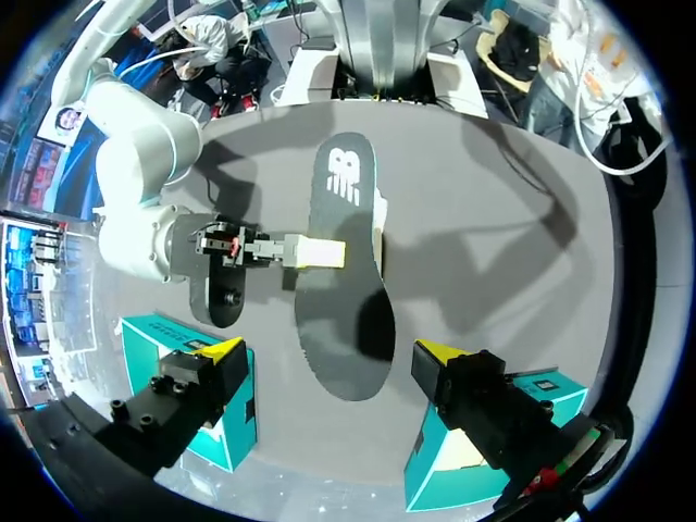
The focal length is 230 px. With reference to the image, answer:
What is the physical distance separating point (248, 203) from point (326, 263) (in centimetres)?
37.8

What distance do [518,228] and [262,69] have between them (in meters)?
2.141

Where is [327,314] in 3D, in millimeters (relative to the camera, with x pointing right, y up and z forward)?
(-11, -48, 199)

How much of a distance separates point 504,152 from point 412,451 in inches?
29.03

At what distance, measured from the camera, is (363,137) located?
0.198 meters

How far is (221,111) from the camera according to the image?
4.535 feet

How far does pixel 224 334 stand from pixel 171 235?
1.137ft

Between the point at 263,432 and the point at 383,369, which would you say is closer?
the point at 383,369

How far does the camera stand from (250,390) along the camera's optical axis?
0.437 m

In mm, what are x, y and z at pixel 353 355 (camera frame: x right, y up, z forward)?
(13, -85, 195)

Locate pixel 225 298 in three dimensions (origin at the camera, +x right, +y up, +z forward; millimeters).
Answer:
(-115, -38, 209)

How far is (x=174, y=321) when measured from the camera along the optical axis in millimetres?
502

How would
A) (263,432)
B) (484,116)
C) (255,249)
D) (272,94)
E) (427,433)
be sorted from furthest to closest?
1. (272,94)
2. (484,116)
3. (263,432)
4. (427,433)
5. (255,249)

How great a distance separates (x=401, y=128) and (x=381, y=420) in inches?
25.26

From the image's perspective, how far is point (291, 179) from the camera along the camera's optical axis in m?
0.473

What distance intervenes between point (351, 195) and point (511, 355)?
0.482 metres

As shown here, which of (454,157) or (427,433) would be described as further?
(454,157)

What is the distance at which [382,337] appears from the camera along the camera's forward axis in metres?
0.190

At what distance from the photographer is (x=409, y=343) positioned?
411 millimetres

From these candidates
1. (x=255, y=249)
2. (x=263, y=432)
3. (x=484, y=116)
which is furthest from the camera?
(x=484, y=116)

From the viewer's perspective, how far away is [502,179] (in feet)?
1.309

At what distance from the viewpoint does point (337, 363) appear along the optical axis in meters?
0.198

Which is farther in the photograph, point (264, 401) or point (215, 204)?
point (215, 204)
